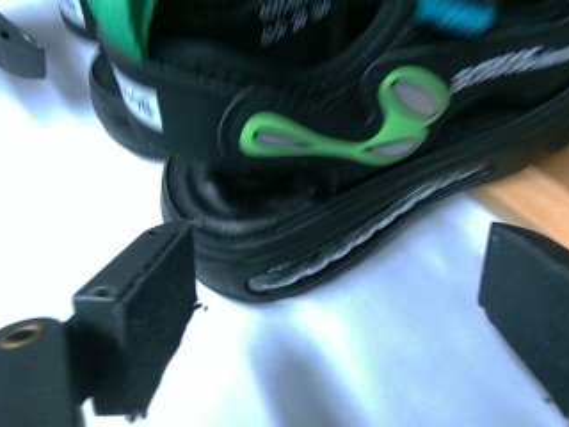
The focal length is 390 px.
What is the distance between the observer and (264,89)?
10.2cm

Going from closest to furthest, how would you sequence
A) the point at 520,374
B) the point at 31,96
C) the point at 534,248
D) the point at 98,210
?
the point at 534,248 < the point at 520,374 < the point at 98,210 < the point at 31,96

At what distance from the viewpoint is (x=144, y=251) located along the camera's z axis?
0.252 feet

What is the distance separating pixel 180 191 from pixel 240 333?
0.05 m

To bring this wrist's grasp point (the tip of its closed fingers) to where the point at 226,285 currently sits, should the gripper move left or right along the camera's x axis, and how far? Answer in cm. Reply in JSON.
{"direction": "left", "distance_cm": 3.3}

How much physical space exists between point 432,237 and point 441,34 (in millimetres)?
69

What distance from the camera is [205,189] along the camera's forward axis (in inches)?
5.28

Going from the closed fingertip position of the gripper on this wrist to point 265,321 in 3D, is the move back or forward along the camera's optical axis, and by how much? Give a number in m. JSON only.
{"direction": "forward", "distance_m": 0.020}

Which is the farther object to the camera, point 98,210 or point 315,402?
point 98,210

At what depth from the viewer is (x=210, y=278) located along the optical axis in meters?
0.13

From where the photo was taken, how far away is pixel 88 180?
182 mm

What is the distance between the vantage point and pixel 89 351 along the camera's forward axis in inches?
2.56

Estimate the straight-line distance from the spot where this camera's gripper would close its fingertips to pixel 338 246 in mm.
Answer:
23

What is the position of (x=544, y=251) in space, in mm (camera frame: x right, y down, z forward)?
(51, 8, 74)

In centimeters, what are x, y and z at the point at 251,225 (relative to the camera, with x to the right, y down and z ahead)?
(-1.0, 0.4, 12.7)

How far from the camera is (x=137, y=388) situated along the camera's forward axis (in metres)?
0.07

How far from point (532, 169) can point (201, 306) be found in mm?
133

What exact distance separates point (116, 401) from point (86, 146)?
0.527 feet

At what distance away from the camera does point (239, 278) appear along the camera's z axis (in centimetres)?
13.0

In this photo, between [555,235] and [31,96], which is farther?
[31,96]

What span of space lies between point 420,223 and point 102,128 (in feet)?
0.53

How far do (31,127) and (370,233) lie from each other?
191mm

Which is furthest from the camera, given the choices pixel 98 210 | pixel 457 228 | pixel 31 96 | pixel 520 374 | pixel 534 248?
pixel 31 96

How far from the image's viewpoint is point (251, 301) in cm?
13.6

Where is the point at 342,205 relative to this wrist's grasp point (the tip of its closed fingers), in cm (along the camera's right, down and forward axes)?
(0.6, -0.9, 1.4)

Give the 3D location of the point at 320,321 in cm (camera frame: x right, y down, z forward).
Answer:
(1.2, 3.6, 12.9)

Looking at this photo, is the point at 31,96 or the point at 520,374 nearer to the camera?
the point at 520,374
